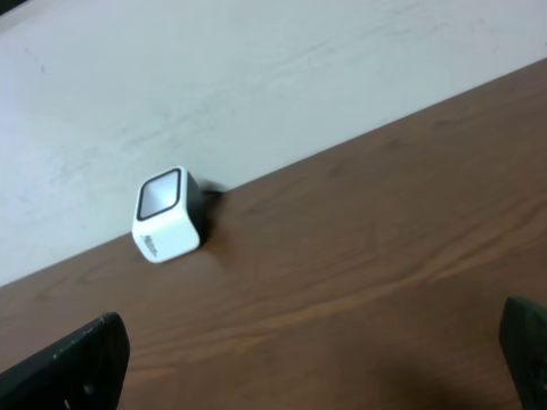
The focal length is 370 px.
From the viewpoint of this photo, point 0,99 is 23.6 in away.
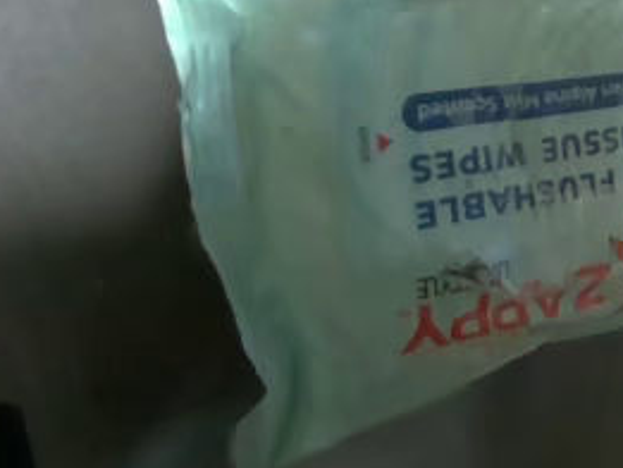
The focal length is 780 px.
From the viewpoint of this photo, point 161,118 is 4.3 in away.
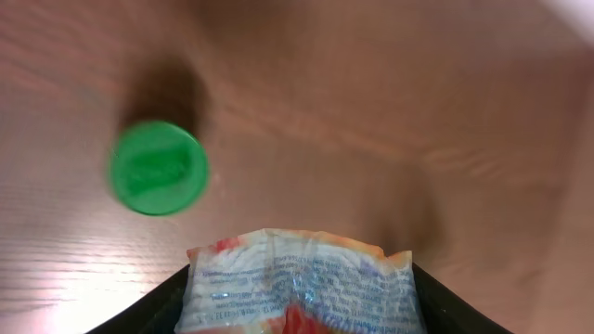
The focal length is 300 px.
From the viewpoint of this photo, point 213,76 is 11.4 in away.
